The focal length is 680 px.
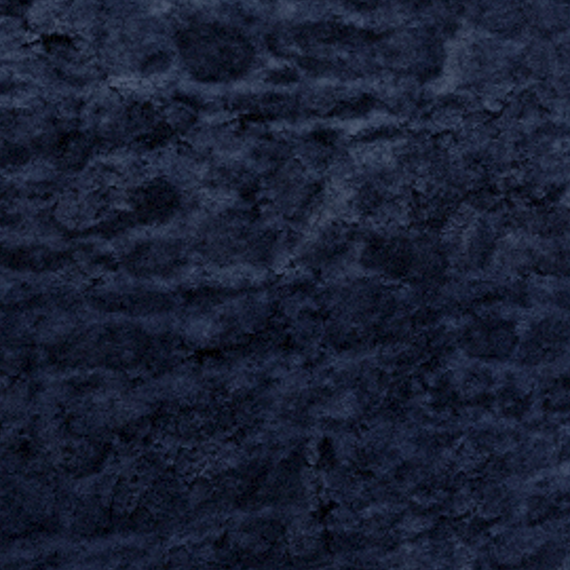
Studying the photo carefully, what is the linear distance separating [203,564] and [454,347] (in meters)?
1.15

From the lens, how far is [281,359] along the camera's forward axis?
2.21 m

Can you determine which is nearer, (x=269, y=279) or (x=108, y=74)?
(x=108, y=74)

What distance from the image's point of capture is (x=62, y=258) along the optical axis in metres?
1.89

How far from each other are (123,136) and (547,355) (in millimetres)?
1744

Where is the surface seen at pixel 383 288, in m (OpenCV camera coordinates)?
(0.31, 0.02, 2.36)

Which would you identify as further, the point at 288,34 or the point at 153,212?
the point at 288,34

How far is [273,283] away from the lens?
2186 millimetres

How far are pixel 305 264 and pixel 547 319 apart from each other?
1.01m

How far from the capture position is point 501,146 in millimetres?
2534

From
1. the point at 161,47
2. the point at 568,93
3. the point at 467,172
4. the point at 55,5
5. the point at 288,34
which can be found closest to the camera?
the point at 55,5

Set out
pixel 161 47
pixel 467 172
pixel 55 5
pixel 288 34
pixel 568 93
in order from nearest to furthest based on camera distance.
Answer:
pixel 55 5 < pixel 161 47 < pixel 288 34 < pixel 467 172 < pixel 568 93

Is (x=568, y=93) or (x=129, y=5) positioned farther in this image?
(x=568, y=93)

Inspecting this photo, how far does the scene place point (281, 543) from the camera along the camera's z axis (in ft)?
7.37

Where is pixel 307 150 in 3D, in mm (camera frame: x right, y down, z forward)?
(50, -415, 2214)

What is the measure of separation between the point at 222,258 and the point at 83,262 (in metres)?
0.43

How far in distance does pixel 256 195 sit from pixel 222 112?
0.88ft

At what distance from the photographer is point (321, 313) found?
7.44 feet

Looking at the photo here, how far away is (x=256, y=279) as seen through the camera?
7.09ft

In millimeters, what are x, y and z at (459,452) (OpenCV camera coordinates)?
(603, 616, 2540)

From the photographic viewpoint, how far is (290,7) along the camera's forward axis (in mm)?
2162

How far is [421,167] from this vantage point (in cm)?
240

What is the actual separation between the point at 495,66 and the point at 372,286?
86 cm
